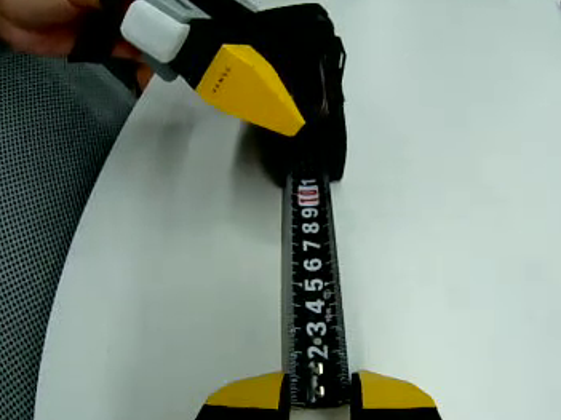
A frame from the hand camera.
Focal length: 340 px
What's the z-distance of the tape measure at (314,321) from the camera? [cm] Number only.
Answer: 12.7
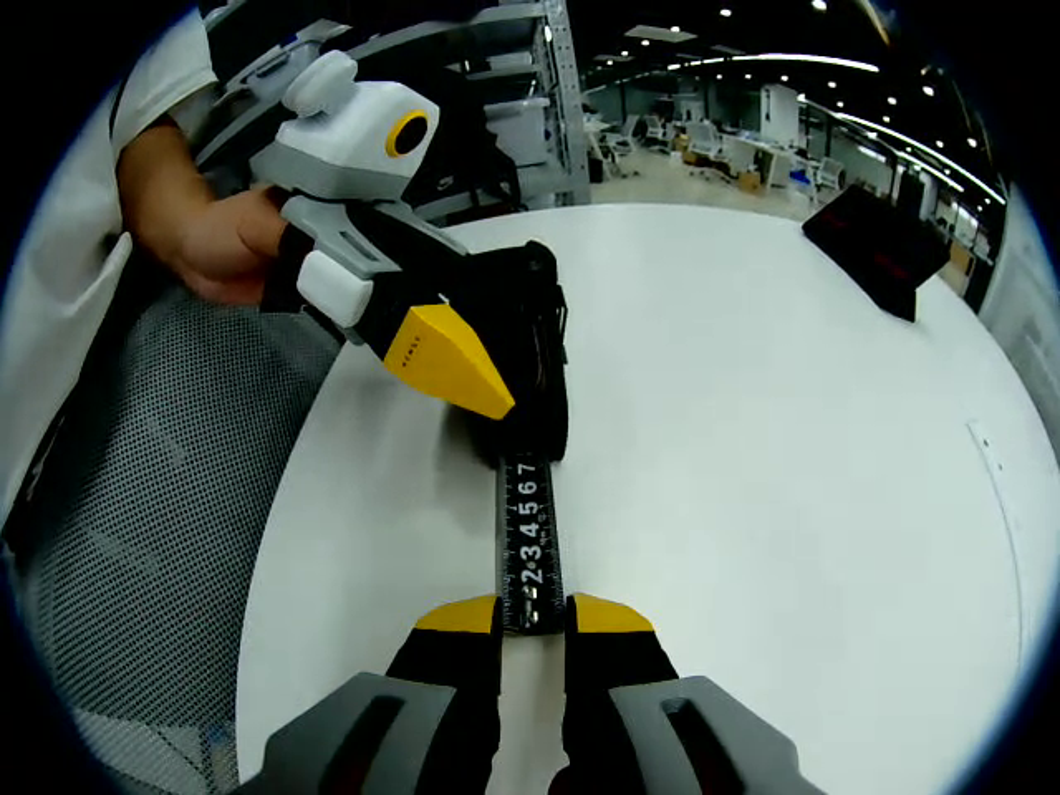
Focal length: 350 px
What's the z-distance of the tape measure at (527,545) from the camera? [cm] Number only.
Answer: 13.5
